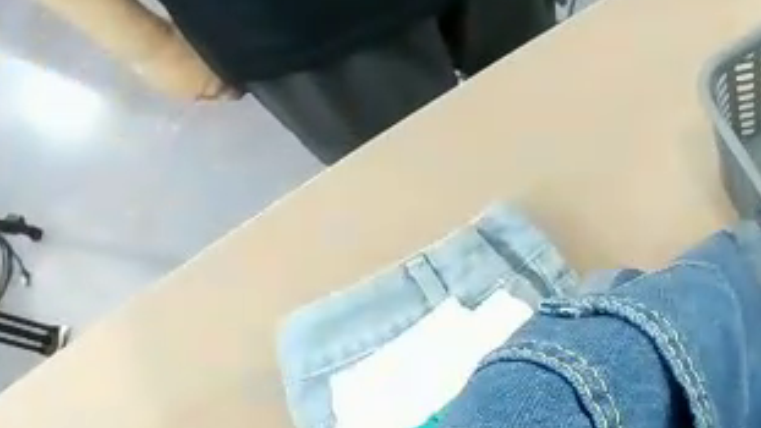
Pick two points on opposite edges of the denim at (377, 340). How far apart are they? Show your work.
Physical size ~ 18.7 cm
Edges: (290, 406), (533, 225)
Apparent size = sqrt((533 - 290)**2 + (406 - 225)**2) = 303 px
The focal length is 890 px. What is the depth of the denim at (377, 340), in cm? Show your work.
Depth = focal length * physical size / apparent size = 890 * 18.7 / 303 = 54.9 cm
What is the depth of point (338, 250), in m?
0.595
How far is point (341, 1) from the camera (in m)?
0.663
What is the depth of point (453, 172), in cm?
57.9
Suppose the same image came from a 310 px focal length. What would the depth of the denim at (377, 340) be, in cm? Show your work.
Depth = focal length * physical size / apparent size = 310 * 18.7 / 303 = 19.1 cm
